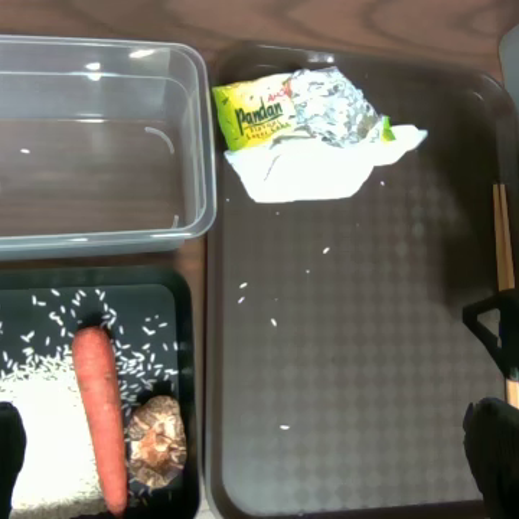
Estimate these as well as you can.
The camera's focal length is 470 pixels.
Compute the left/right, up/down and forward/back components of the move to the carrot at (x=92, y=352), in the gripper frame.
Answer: The hand-frame displacement from the fingertips to the carrot at (x=92, y=352) is 10.8 centimeters to the left, 13.2 centimeters down and 19.7 centimeters forward.
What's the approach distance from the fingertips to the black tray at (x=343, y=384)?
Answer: Roughly 23.3 centimeters.
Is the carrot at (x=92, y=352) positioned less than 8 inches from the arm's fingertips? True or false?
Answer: false
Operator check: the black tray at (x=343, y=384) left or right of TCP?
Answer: I'd say right.
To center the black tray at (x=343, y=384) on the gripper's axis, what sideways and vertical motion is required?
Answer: It's 8.2 centimeters to the right and 19.2 centimeters down.
